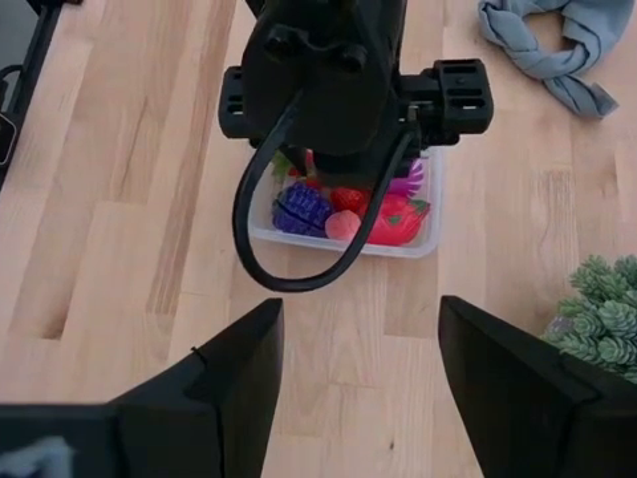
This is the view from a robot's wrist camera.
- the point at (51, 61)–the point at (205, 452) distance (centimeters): 51.7
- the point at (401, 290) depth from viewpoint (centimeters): 39.8
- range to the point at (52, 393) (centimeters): 35.8
